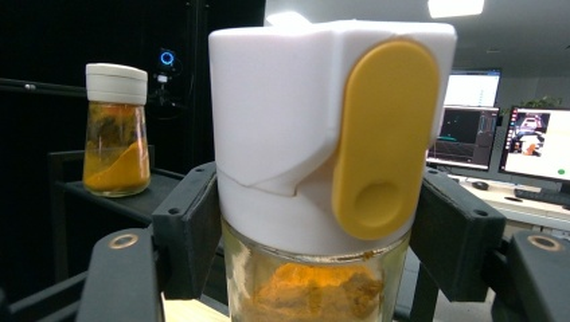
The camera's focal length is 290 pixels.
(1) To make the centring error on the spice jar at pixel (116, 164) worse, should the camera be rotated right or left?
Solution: right
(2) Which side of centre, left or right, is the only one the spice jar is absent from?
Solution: right
